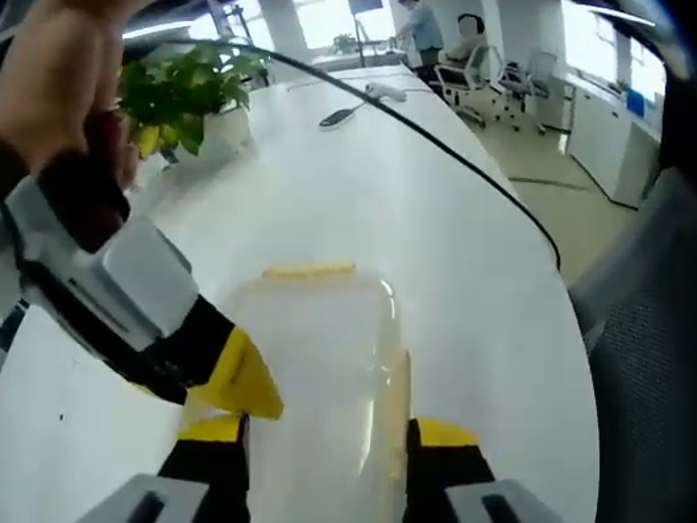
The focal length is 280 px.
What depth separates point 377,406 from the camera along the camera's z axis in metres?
0.178

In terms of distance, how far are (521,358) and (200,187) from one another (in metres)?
0.587

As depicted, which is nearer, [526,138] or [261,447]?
[261,447]

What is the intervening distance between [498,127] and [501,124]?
0.476 feet

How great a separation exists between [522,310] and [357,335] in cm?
14.9

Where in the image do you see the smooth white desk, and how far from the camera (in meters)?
[439,215], 0.311 meters

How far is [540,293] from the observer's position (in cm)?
21.7

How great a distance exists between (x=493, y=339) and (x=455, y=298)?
0.166ft

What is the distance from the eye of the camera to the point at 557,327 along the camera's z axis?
19.0 centimetres

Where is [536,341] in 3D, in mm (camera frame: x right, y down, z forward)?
(159, 62, 186)

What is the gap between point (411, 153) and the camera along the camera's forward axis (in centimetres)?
43.4

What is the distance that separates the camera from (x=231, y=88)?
460 mm

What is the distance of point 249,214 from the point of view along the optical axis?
1.253ft

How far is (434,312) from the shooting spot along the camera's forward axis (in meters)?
0.225

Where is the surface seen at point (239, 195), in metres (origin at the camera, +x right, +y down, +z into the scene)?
(-0.179, -0.113, 0.430)

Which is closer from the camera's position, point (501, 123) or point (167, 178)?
point (167, 178)

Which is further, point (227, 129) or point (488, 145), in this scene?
point (488, 145)

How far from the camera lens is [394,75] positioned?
1042 millimetres
